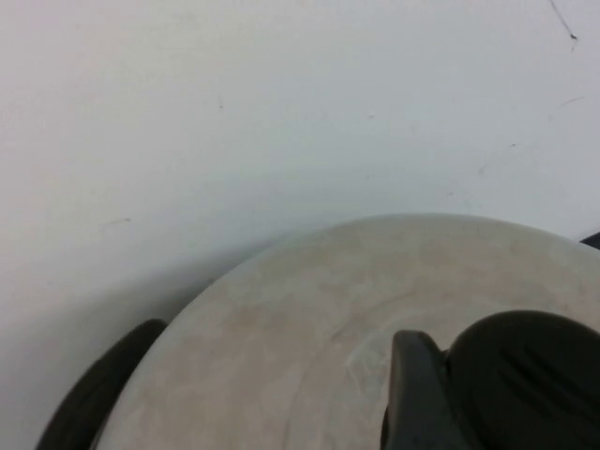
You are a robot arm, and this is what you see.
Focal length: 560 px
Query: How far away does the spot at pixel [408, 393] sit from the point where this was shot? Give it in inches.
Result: 3.4 in
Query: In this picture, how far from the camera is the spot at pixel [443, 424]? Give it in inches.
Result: 3.1 in
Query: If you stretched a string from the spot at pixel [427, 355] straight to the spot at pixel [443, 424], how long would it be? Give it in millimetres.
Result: 21 mm
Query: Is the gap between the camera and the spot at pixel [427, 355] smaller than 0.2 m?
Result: yes
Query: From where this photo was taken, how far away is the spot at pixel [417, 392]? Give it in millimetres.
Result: 86 mm
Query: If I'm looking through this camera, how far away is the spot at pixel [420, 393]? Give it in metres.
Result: 0.086 m
